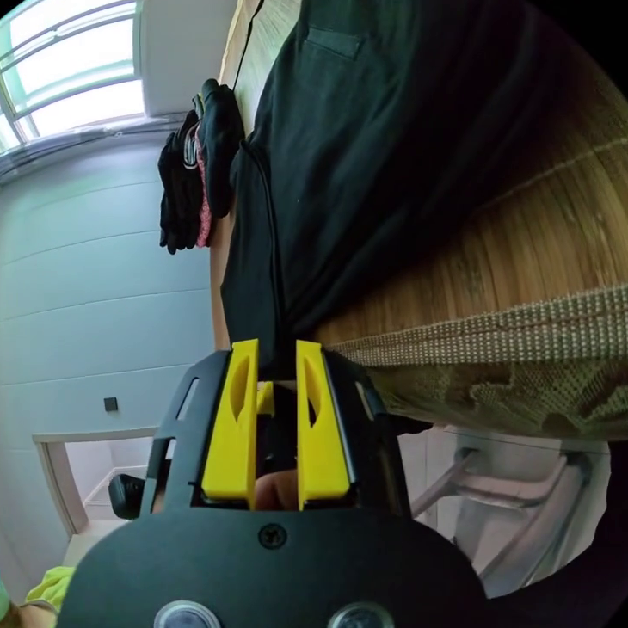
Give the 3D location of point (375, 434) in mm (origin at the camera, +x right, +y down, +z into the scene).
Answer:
(21, 39, 72)

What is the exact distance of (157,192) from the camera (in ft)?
5.591

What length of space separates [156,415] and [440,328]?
6.084 ft

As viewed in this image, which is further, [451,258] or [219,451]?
[451,258]

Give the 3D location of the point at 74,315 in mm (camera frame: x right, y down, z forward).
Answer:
(-1769, -78, 1225)

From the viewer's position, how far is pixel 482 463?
1.669 feet

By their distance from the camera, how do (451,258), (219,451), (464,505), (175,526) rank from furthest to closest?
(464,505), (451,258), (219,451), (175,526)

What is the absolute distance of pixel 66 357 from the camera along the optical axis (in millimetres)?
1131

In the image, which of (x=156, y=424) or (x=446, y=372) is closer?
(x=446, y=372)

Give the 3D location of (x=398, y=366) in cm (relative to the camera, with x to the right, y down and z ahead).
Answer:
(4.2, 2.4, 11.4)

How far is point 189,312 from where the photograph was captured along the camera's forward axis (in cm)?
163.0

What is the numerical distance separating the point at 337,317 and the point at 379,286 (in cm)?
4.4

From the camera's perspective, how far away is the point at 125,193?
62.35 inches

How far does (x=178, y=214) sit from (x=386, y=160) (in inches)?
41.46

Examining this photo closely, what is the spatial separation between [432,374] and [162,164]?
3.203 feet

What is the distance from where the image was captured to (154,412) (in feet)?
4.445

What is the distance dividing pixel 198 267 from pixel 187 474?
1.927m

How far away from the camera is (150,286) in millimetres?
1538

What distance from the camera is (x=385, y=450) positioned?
0.067m

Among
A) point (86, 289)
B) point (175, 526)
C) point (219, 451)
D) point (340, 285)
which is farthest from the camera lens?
point (86, 289)

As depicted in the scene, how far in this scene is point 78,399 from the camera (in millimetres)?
1106

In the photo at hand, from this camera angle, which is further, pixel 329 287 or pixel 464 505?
pixel 464 505

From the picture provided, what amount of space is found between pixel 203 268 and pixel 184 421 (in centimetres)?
190.2
